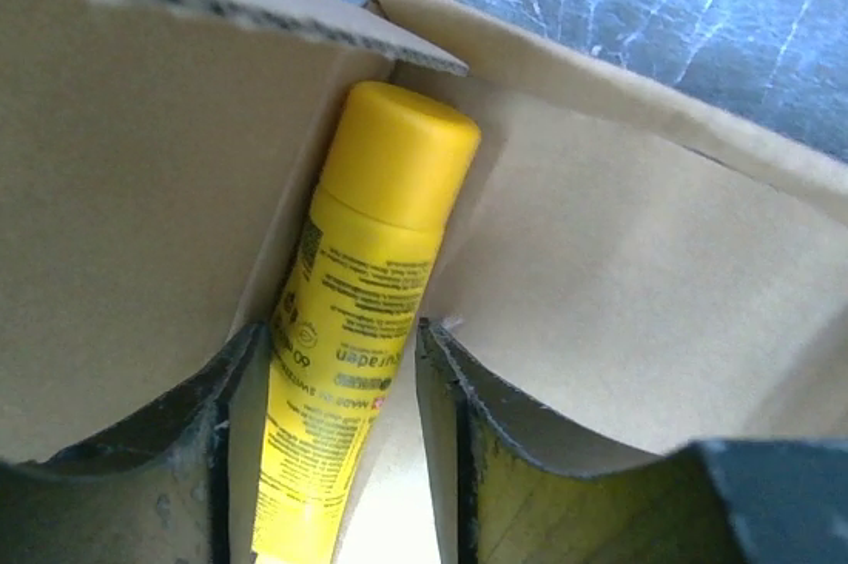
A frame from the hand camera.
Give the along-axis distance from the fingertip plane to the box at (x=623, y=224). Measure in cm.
0.9 cm more.

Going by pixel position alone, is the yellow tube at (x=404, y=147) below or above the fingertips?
In the camera image, the yellow tube at (x=404, y=147) is above the fingertips.

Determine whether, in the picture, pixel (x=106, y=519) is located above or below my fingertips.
In the picture, pixel (x=106, y=519) is below the fingertips.

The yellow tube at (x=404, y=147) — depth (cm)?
Roughly 12.1 cm from the viewpoint.

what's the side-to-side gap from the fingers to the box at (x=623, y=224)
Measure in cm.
Looks like 6.2 cm to the right.

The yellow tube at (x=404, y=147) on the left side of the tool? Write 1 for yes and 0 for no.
0

